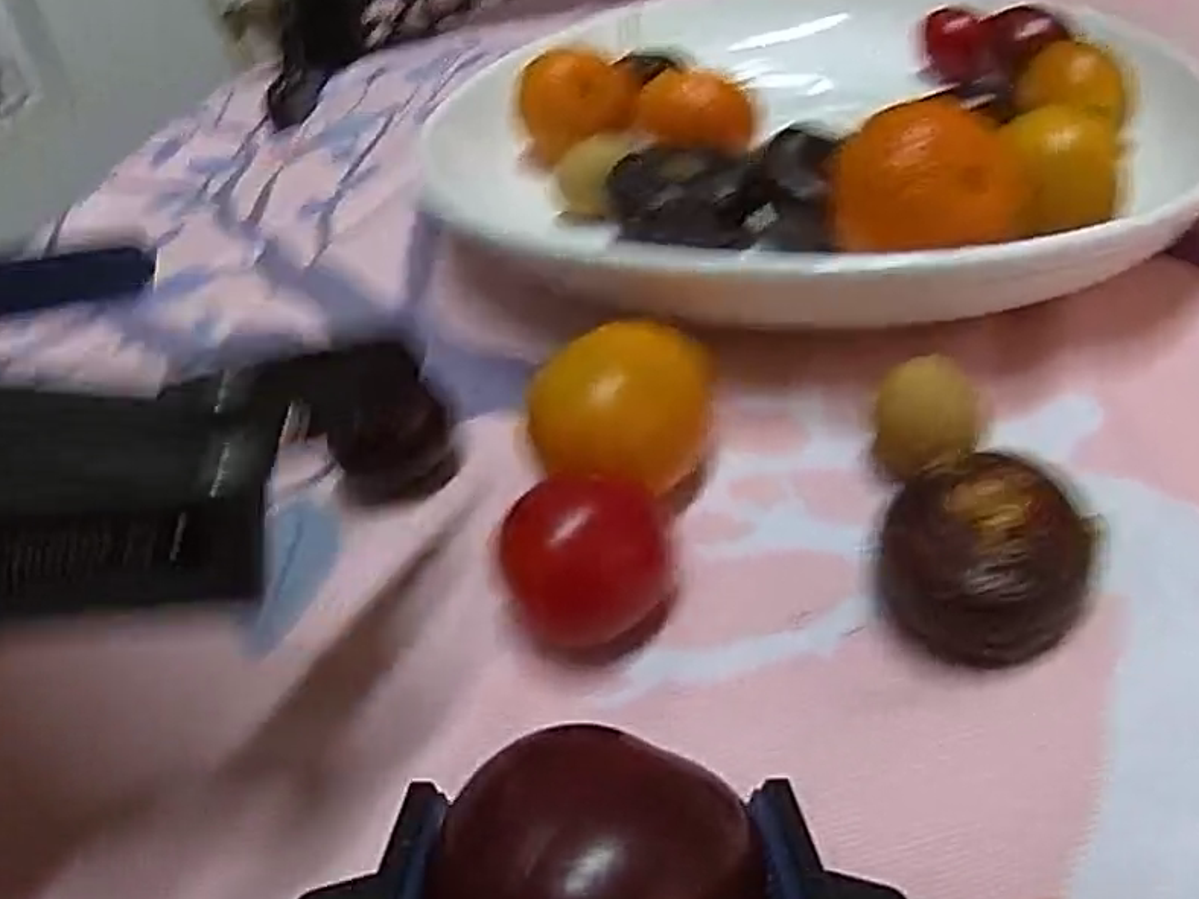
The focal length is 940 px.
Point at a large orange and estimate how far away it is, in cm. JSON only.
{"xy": [927, 172], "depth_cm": 17.6}
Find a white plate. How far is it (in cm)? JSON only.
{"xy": [817, 49], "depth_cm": 33.0}
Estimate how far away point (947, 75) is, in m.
0.293
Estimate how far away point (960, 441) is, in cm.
16.7
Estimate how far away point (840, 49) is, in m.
0.328
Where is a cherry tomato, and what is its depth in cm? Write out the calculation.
Position in the image: (589, 571)
Edge pixels: (572, 478), (599, 647)
Size in the image = √((599 − 572)² + (647 − 478)²) = 171 px
Actual size ≈ 3.0 cm
Distance from the camera = focal length × actual size ÷ size in the image = 940 × 3.0 ÷ 171 = 16.5 cm
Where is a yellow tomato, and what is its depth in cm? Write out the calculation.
Position in the image: (623, 399)
Edge pixels: (531, 385), (710, 419)
Size in the image = √((710 − 531)² + (419 − 385)²) = 182 px
Actual size ≈ 3.6 cm
Distance from the camera = focal length × actual size ÷ size in the image = 940 × 3.6 ÷ 182 = 18.6 cm
